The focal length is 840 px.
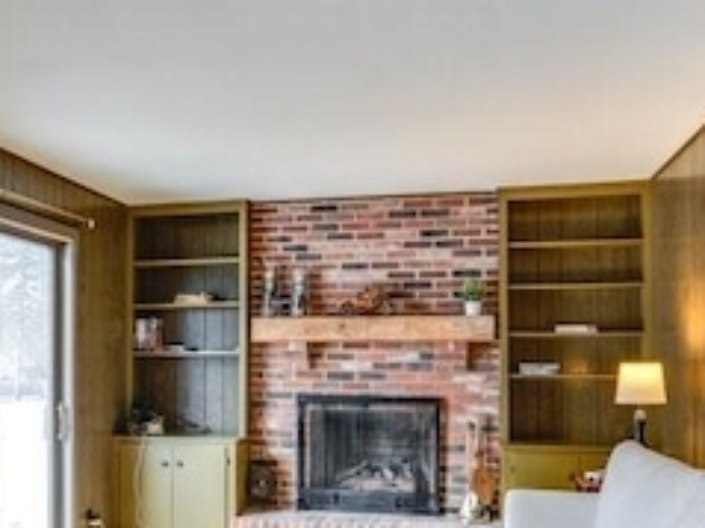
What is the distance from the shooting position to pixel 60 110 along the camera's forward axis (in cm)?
364

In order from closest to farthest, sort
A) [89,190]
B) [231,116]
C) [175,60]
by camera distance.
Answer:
1. [175,60]
2. [231,116]
3. [89,190]

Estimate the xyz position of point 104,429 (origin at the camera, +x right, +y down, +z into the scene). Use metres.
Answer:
(-1.67, 1.11, 5.37)

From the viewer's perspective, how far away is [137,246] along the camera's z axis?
19.8 feet

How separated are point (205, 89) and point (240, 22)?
0.69 metres

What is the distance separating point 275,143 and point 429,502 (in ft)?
8.64

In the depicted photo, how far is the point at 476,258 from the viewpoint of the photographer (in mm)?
5737

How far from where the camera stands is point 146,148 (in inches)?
171

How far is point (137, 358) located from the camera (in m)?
5.90

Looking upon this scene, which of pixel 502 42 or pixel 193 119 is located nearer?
pixel 502 42

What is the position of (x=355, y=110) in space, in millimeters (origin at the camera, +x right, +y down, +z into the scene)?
(-17, -660, 3846)

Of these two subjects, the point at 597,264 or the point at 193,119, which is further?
the point at 597,264

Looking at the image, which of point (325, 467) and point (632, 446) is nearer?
point (632, 446)

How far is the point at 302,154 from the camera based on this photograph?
15.1 ft

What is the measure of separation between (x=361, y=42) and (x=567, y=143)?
1898 mm

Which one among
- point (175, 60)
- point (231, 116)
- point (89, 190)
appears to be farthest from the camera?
point (89, 190)

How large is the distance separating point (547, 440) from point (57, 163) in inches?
138

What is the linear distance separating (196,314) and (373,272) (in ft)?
4.25

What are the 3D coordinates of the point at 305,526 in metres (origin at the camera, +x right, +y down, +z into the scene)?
(-0.32, 1.69, 5.24)

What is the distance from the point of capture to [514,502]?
4124mm

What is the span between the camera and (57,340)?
490 centimetres

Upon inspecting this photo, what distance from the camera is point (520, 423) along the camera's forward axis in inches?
222

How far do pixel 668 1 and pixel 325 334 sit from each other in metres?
3.20
